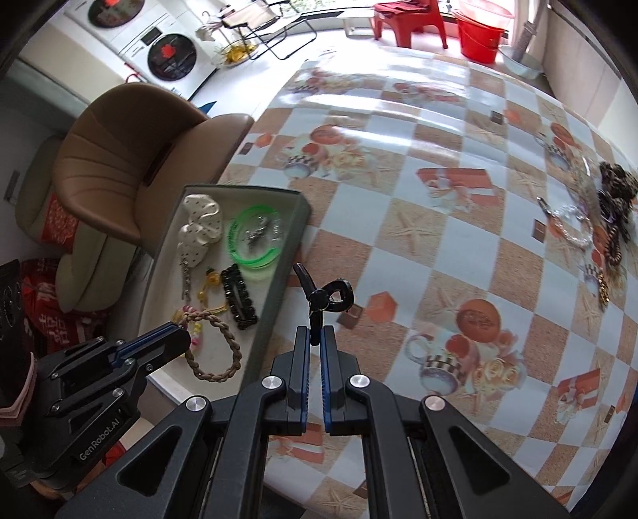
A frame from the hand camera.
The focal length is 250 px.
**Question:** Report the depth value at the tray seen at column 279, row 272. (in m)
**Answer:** 0.256 m

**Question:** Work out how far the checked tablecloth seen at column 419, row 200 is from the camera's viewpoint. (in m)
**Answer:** 0.249 m

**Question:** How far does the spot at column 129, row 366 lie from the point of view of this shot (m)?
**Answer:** 0.107 m

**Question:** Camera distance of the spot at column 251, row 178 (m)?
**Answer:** 0.335 m

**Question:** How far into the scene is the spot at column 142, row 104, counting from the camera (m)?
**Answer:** 0.522 m

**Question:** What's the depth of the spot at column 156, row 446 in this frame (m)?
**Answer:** 0.041 m

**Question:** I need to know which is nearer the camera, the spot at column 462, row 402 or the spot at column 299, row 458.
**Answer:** The spot at column 462, row 402

